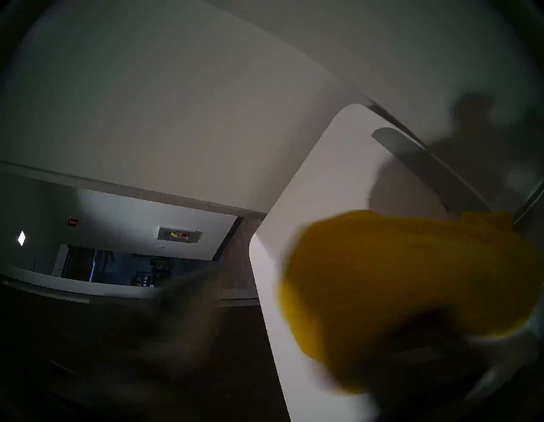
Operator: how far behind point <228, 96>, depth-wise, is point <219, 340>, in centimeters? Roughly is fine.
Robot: 77 centimeters
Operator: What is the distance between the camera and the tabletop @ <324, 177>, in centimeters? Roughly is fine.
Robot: 40 centimeters
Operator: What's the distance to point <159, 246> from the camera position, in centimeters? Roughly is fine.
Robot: 317 centimeters
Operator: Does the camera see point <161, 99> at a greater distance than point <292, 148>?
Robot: no
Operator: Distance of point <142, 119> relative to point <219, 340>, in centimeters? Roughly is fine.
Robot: 123 centimeters
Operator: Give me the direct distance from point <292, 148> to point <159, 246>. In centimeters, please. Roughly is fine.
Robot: 330 centimeters
